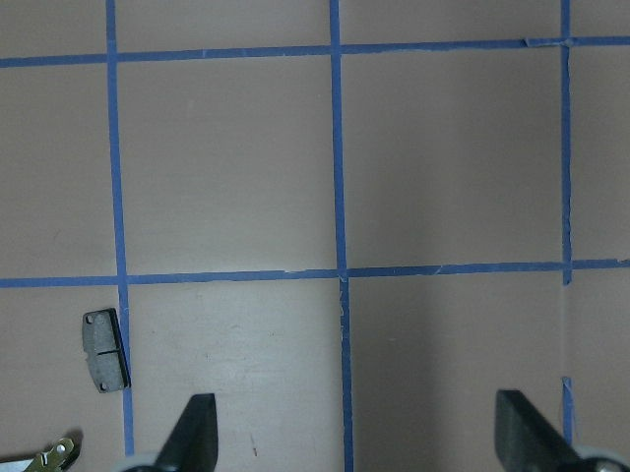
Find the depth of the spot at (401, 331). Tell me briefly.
The camera is separated from the spot at (401, 331) by 498 mm.
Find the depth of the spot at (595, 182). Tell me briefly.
The camera is separated from the spot at (595, 182) by 491 mm.
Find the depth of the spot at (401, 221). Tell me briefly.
The camera is separated from the spot at (401, 221) by 494 mm.
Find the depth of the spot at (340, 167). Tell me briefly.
The camera is separated from the spot at (340, 167) by 492 mm.
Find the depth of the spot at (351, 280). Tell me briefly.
The camera is separated from the spot at (351, 280) by 496 mm.
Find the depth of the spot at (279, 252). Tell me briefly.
The camera is separated from the spot at (279, 252) by 496 mm.
